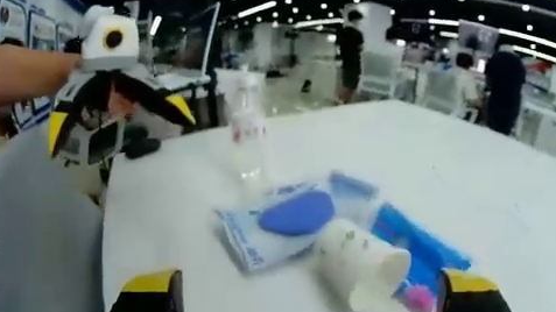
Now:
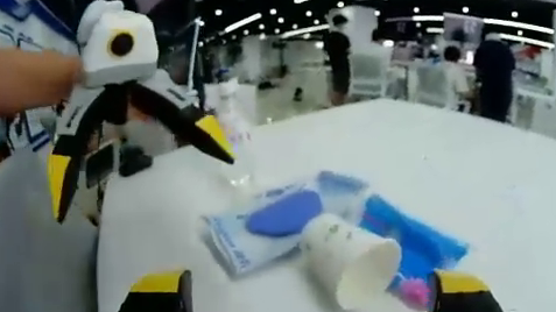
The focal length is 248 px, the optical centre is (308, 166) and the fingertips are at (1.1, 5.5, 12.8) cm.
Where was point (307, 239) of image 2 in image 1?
[322, 243]
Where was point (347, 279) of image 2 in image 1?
[360, 286]
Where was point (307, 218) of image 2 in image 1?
[321, 221]
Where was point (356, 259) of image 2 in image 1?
[370, 267]
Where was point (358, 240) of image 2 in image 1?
[373, 249]
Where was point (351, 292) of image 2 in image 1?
[362, 297]
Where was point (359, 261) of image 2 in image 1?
[373, 270]
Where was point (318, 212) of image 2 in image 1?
[331, 215]
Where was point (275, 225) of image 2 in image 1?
[288, 224]
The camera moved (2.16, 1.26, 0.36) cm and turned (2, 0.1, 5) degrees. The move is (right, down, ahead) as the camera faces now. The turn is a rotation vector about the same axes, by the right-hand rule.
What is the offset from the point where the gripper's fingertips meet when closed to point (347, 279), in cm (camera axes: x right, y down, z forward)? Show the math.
Match in image 1: (360, 286)
Lens distortion: too large to triangulate
Estimated depth ~ 17.5 cm
Right of the camera ~ 3.1 cm
Down from the camera ~ 8.8 cm
From the fingertips = (right, down, depth) - fingertips = (3.1, 8.8, 17.5) - (1.1, 5.5, 12.8) = (2.0, 3.3, 4.7) cm
Would closing now pinch that exact spot? no
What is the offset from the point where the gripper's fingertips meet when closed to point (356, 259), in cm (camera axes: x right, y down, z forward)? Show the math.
Match in image 1: (370, 267)
Lens distortion: too large to triangulate
Estimated depth ~ 17.3 cm
Right of the camera ~ 3.6 cm
Down from the camera ~ 6.9 cm
From the fingertips = (right, down, depth) - fingertips = (3.6, 6.9, 17.3) - (1.1, 5.5, 12.8) = (2.5, 1.4, 4.5) cm
Would closing now pinch that exact spot? no
